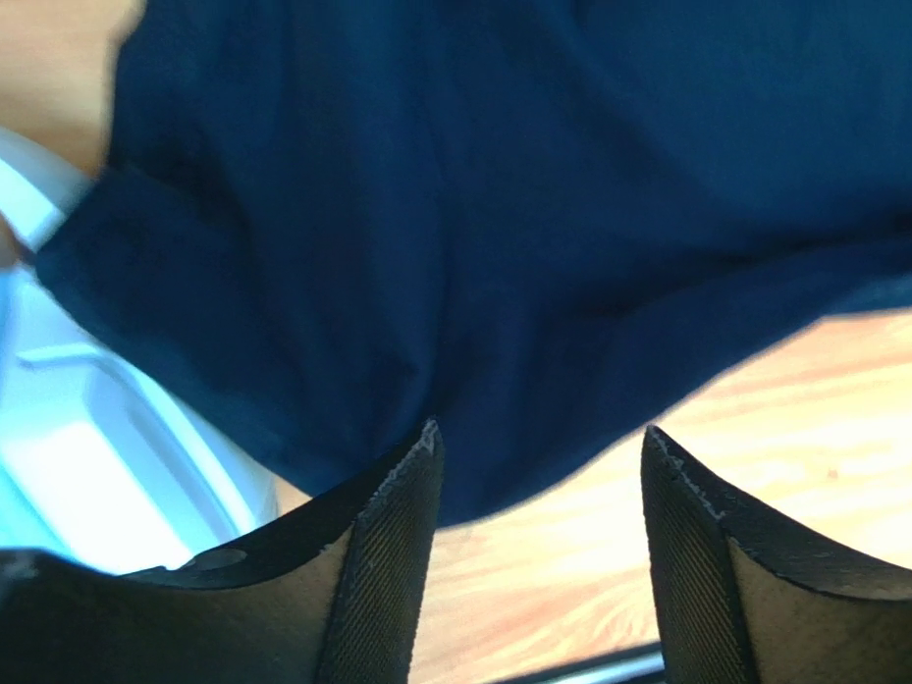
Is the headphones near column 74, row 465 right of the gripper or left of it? left
